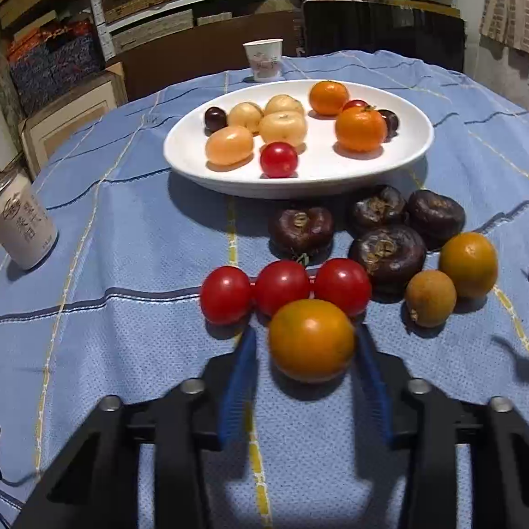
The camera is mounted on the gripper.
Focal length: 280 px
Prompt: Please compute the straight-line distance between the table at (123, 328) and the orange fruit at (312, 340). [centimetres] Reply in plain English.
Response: Straight-line distance, the table at (123, 328) to the orange fruit at (312, 340): 12.0 centimetres.

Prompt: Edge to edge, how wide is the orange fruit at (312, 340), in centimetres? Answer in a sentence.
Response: The physical width of the orange fruit at (312, 340) comes out to 3.6 centimetres.

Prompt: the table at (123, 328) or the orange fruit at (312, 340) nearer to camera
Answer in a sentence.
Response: Between the table at (123, 328) and the orange fruit at (312, 340), the one more in the foreground is the orange fruit.

